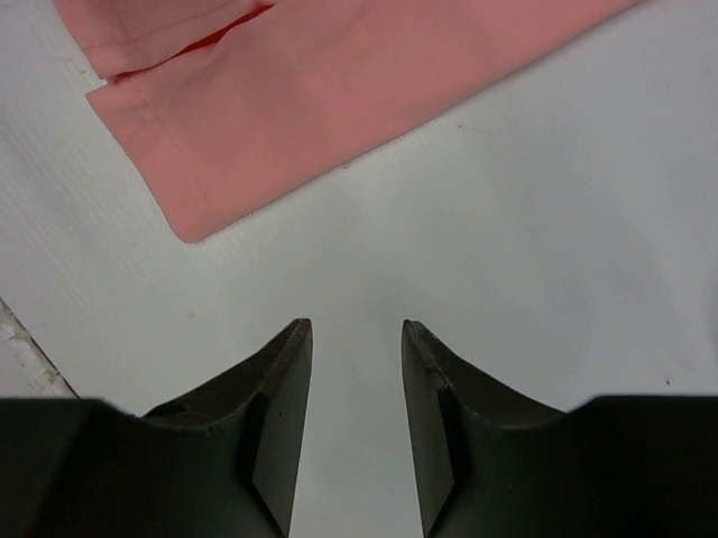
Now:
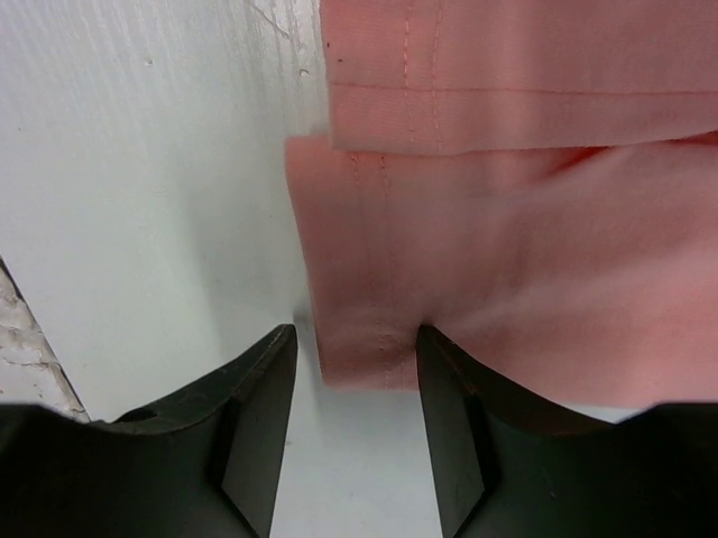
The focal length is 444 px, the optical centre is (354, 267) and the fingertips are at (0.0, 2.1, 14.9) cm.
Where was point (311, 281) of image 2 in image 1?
[148, 183]
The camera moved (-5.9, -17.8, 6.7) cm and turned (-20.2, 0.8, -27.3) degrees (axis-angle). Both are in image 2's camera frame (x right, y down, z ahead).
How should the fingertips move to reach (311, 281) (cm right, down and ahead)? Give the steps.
Same point in image 1: (148, 183)
Lens distortion: small
Corrected for the turn = (148, 183) rotated by (20.2, -0.8, 27.3) degrees = (216, -106)
Parallax in y = -106 - 281 = -387 px
Pixels from centre = -106 - 267 = -373 px
Depth = (focal length * move down - pixels from centre * move ahead) / parallax = (444 * (-17.8) - (-373) * 6.7) / (-387) = (-7903.2 - (-2499.1)) / (-387) = -5404.1 / (-387) = 14.0 cm
Right of the camera = (x - centre x) * depth / focal length = (311 - 354) * 14.0 / 444 = -1.4 cm
Down from the camera = (y - centre y) * depth / focal length = (281 - 267) * 14.0 / 444 = 0.4 cm
From the fingertips = (right, down, depth) - fingertips = (-1.4, 0.4, 14.0) - (0.0, 2.1, 14.9) = (-1.4, -1.7, -0.9) cm
Between the fingers? maybe
